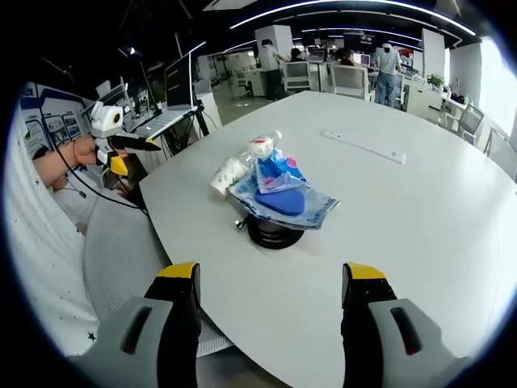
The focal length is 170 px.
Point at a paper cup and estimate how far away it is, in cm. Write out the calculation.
Position in the image: (230, 173)
Edge pixels: (215, 191), (240, 162)
Size in the image = sqrt((240 - 215)^2 + (191 - 162)^2) = 38 px
Real size ≈ 8.8 cm
Distance = focal length * real size / size in the image = 170 * 8.8 / 38 = 39.4 cm
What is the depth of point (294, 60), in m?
2.35
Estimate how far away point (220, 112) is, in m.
3.47
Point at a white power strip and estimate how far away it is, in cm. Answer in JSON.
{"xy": [396, 157], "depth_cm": 40.0}
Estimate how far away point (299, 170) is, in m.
0.42
